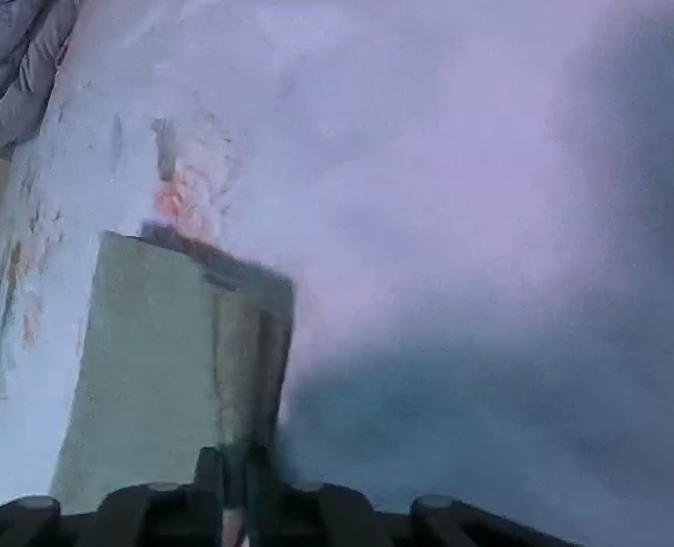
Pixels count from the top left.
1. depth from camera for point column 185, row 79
~10.0 in
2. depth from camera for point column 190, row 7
~10.8 in
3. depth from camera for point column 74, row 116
~19.7 in
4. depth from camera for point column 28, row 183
~28.9 in
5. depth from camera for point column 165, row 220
~9.3 in
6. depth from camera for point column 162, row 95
~10.8 in
